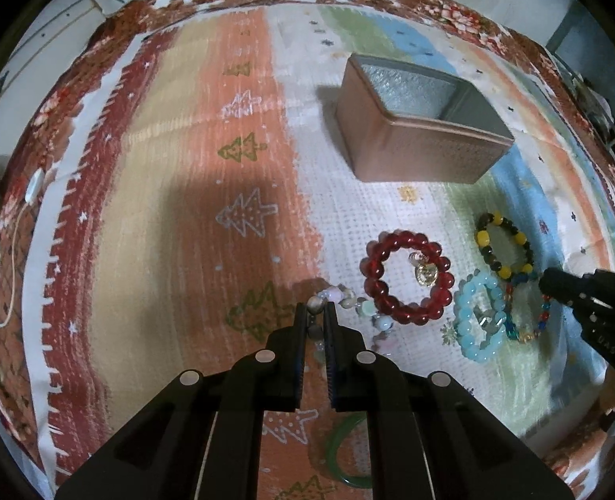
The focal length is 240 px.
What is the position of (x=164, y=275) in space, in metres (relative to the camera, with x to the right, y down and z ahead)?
(-0.098, 0.017, 0.146)

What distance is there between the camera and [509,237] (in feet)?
0.613

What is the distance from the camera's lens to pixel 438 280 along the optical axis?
6.39 inches

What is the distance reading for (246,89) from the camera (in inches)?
8.44

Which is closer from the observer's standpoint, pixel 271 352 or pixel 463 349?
pixel 271 352

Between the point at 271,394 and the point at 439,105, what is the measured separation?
293 millimetres

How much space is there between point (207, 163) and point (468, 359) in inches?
10.33

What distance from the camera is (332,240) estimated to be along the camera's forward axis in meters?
0.164

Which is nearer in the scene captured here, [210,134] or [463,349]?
[463,349]

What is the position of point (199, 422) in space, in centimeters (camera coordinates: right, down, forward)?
(-3.2, 5.0, 5.2)

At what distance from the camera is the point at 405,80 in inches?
6.98

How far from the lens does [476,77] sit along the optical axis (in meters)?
0.296

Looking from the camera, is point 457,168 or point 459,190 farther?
point 459,190

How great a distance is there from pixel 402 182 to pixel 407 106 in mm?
100

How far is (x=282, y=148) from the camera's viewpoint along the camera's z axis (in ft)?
0.625

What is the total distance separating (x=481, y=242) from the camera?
6.99 inches

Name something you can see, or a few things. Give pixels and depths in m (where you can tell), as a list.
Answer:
- pale strand (352, 303)
- open box (413, 121): 0.126 m
